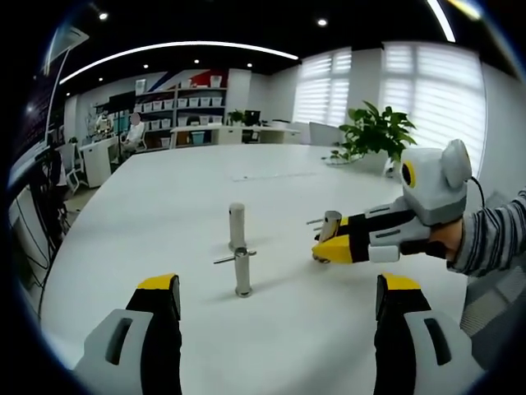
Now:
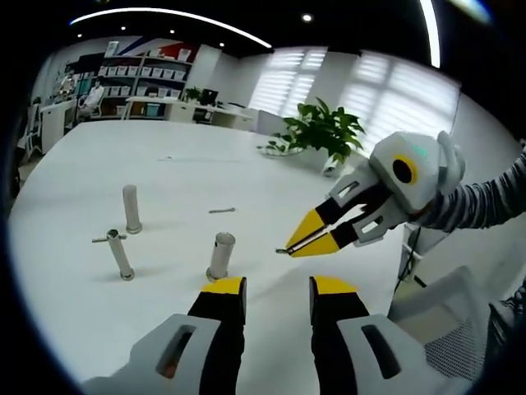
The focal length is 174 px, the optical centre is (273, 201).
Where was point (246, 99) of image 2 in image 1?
[289, 113]
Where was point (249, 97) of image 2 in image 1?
[291, 111]
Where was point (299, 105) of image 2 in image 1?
[349, 111]
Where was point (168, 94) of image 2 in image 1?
[211, 120]
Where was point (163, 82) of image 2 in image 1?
[202, 110]
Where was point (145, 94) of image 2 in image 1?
[187, 123]
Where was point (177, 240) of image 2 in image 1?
[285, 253]
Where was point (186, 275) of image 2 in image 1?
[303, 283]
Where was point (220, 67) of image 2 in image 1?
[255, 87]
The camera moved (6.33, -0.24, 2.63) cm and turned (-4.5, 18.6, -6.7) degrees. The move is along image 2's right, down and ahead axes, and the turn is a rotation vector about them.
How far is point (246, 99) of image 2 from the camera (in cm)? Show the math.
Same point in image 1: (289, 113)
Lens distortion: too large to triangulate
Estimated depth: about 398.0 cm
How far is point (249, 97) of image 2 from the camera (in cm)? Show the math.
Same point in image 1: (291, 111)
Lens distortion: too large to triangulate
Estimated depth: about 391.0 cm
